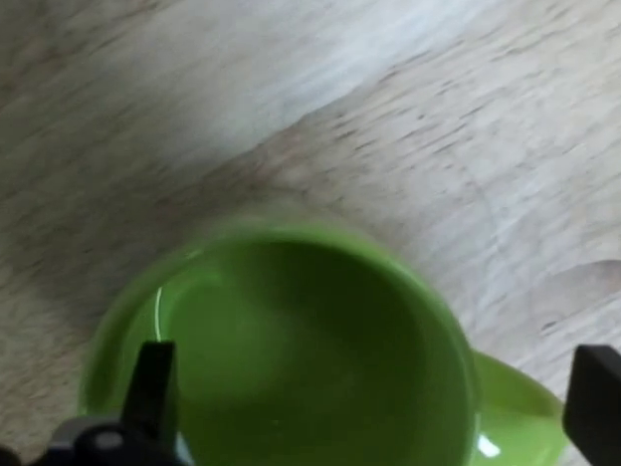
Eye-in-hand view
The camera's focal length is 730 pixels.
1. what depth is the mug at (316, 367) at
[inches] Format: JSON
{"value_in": 9.3}
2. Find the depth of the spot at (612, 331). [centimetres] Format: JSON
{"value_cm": 25.8}
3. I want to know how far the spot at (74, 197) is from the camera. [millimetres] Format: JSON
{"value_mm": 234}
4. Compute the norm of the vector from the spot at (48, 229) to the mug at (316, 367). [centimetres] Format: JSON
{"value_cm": 9.9}
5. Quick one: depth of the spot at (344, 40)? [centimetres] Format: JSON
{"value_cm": 23.6}
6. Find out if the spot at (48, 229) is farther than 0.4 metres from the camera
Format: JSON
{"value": false}
